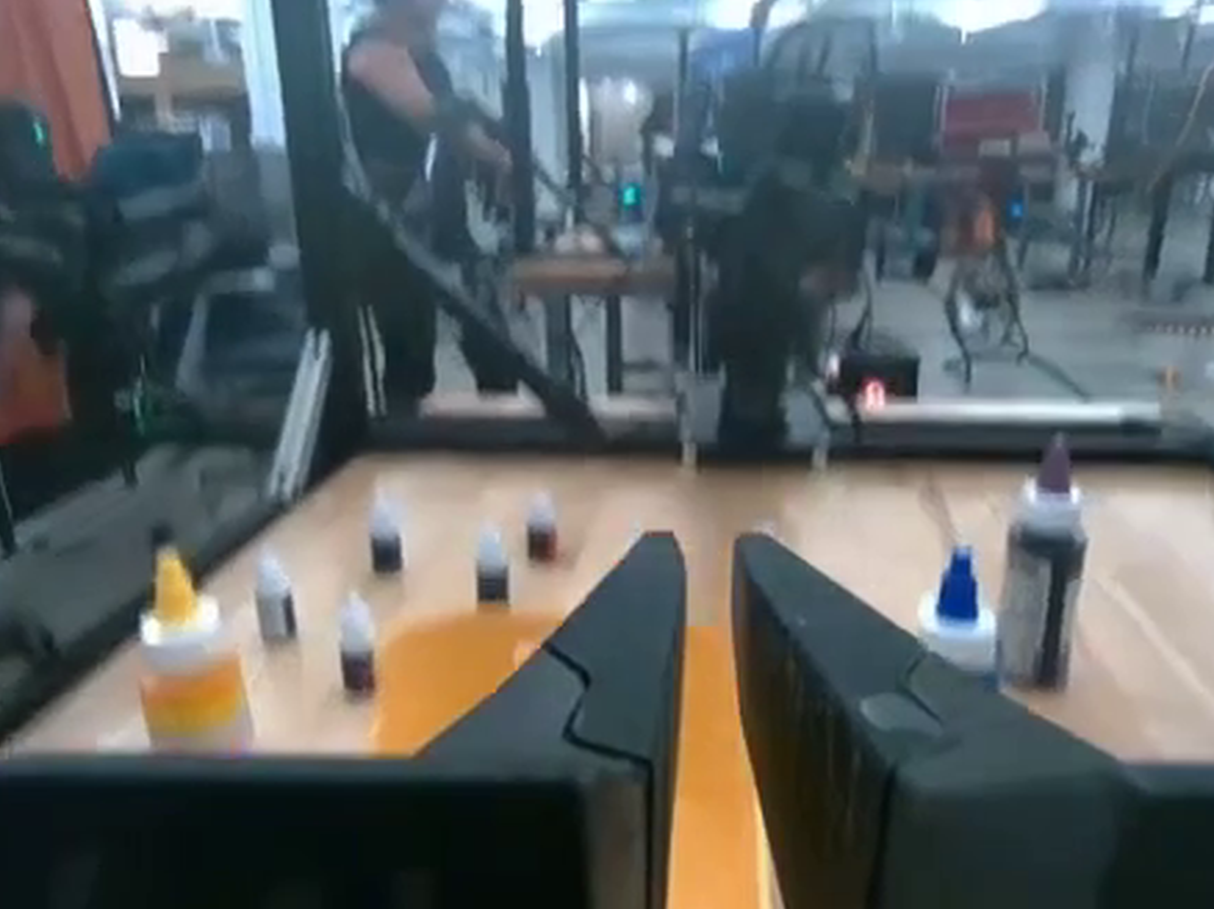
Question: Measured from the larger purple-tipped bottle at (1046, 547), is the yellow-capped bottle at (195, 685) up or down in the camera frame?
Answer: Down.

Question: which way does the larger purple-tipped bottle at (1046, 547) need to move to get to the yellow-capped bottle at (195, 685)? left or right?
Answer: Left.

